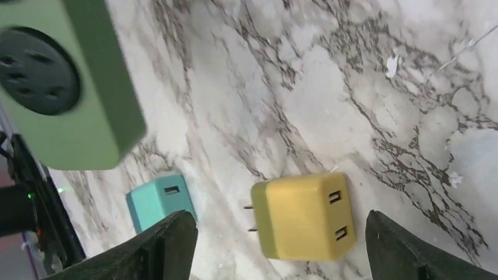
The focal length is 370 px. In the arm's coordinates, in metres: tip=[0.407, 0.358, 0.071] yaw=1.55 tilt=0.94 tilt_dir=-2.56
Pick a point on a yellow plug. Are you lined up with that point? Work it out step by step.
Yellow plug: at (301, 204)
Going straight down, the gripper lands at: (317, 206)
Offset right in the picture ≈ -0.008 m
Offset up in the picture ≈ 0.000 m
Picture right, in the arm's axes = (cos(yaw), sin(yaw)) = (cos(1.55), sin(1.55)) = (0.021, 1.000)
Picture up, in the arm's axes = (-sin(yaw), cos(yaw)) = (-1.000, 0.021)
Move = offset right * picture right + offset up * picture up = -0.008 * (0.021, 1.000) + 0.000 * (-1.000, 0.021) = (0.000, -0.008) m
New position = tip + move = (0.407, 0.358) + (0.000, -0.008) = (0.407, 0.350) m
Distance to move = sqrt(0.000^2 + (-0.008)^2) = 0.008 m
Lined up (within 0.02 m)? 0.008 < 0.02, so yes
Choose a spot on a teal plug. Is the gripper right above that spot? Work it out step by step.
Teal plug: at (157, 199)
Going straight down, the gripper lands at: (317, 206)
Offset right in the picture ≈ -0.135 m
Offset up in the picture ≈ -0.016 m
Picture right, in the arm's axes = (cos(yaw), sin(yaw)) = (cos(1.55), sin(1.55)) = (0.021, 1.000)
Picture up, in the arm's axes = (-sin(yaw), cos(yaw)) = (-1.000, 0.021)
Move = offset right * picture right + offset up * picture up = -0.135 * (0.021, 1.000) + (-0.016) * (-1.000, 0.021) = (0.013, -0.135) m
New position = tip + move = (0.407, 0.358) + (0.013, -0.135) = (0.420, 0.223) m
Distance to move = sqrt(0.013^2 + (-0.135)^2) = 0.136 m
Lined up (within 0.02 m)? 0.136 >= 0.02, so no
